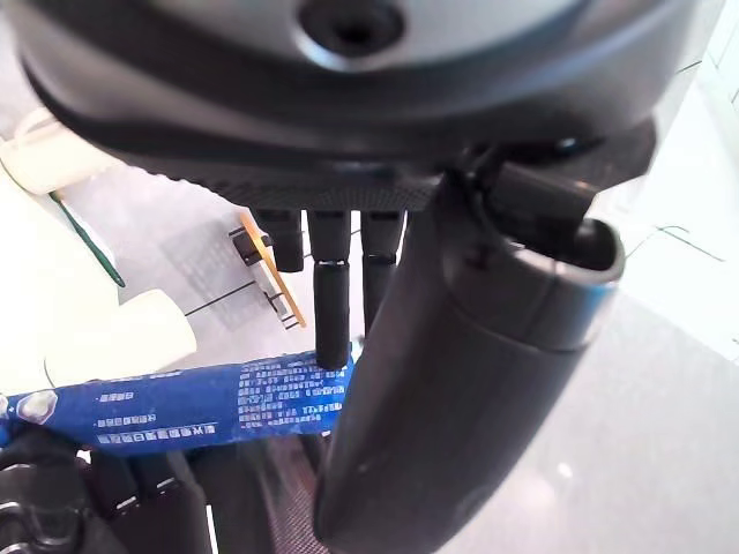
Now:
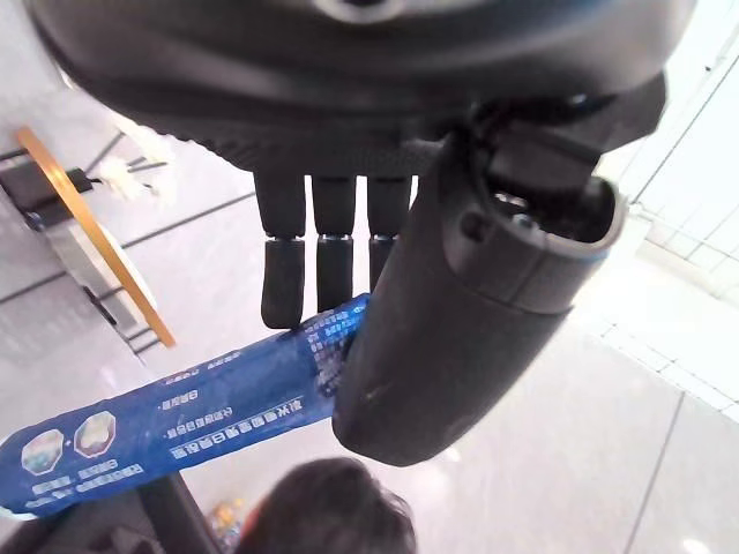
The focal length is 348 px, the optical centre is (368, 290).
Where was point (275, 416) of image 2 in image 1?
on the gripper
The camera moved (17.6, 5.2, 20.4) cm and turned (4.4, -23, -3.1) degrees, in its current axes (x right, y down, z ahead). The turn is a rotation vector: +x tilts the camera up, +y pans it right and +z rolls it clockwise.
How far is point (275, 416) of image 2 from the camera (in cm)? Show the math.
Same point in image 1: it moves with the camera, so can't triangulate
Depth by eye ≈ 7.0 cm
